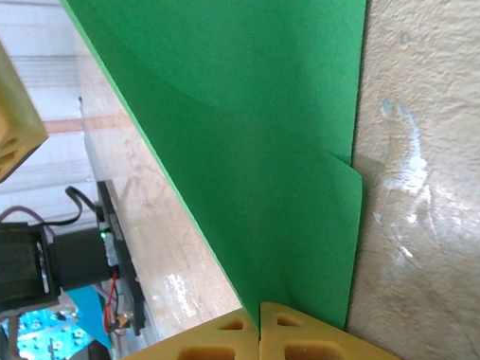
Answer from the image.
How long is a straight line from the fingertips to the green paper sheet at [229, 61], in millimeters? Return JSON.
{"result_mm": 63}
